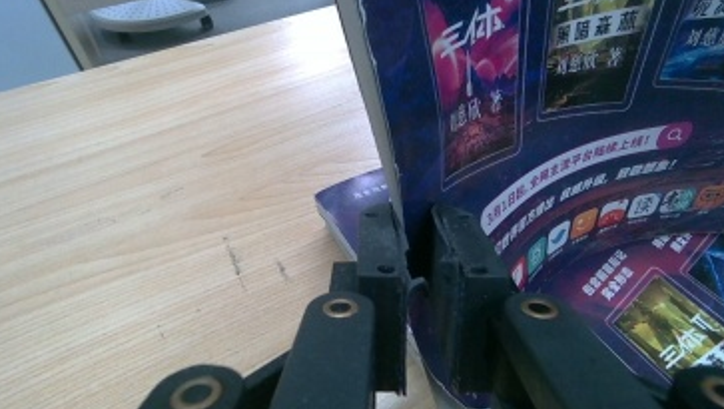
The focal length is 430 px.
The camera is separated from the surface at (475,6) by 87 millimeters.
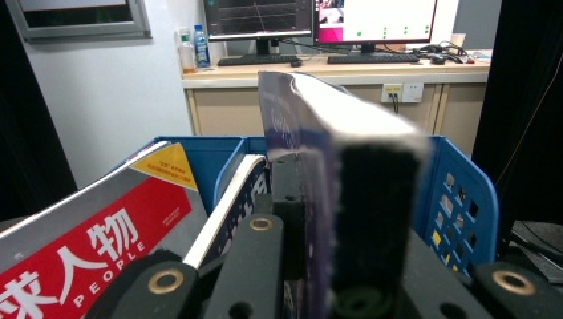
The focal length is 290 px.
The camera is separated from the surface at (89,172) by 1645 millimeters.
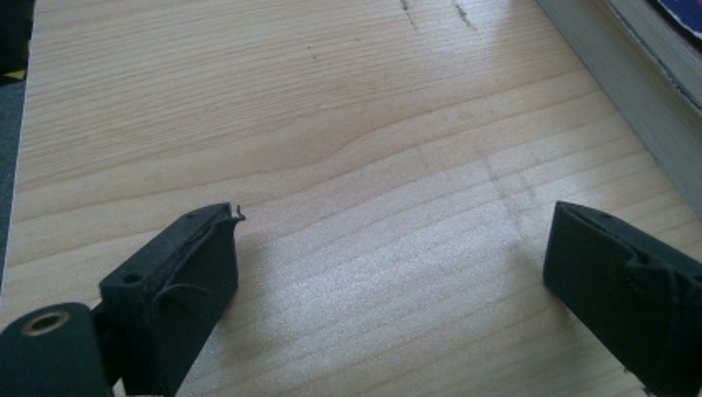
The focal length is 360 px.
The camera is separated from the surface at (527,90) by 129 millimeters.
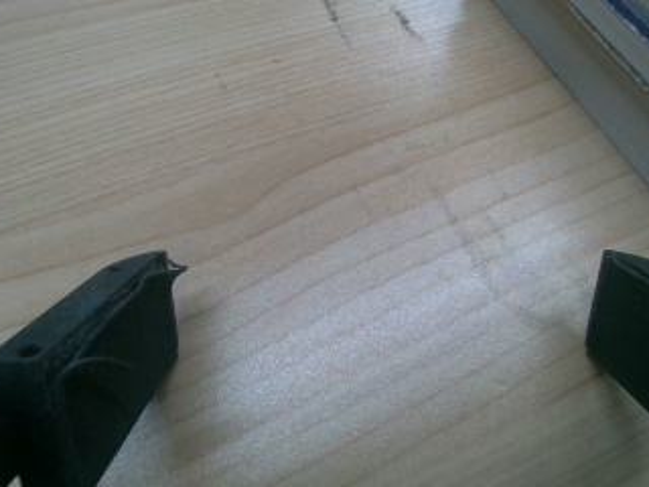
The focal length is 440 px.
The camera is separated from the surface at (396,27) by 145 millimeters.
